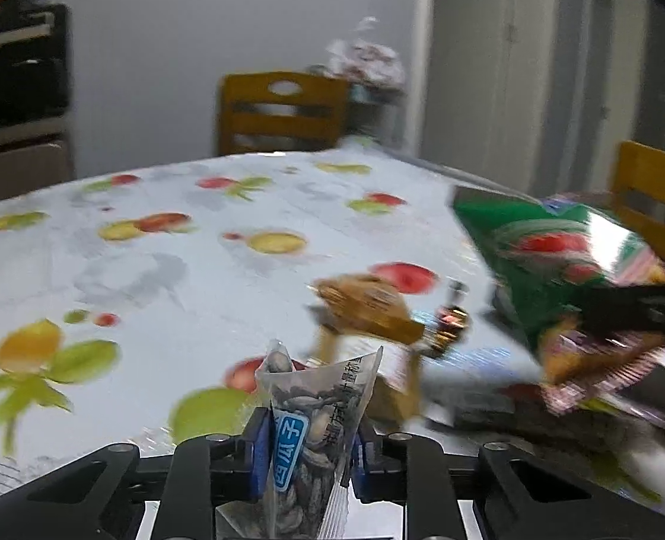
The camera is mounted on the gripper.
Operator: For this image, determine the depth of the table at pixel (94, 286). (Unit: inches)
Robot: 13.1
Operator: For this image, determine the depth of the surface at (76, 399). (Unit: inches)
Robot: 8.5
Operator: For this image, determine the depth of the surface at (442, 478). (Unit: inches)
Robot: 3.1
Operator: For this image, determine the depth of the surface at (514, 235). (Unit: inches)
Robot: 8.1
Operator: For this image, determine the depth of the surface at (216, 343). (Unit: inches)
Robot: 10.9
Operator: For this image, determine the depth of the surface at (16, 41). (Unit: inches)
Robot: 35.4
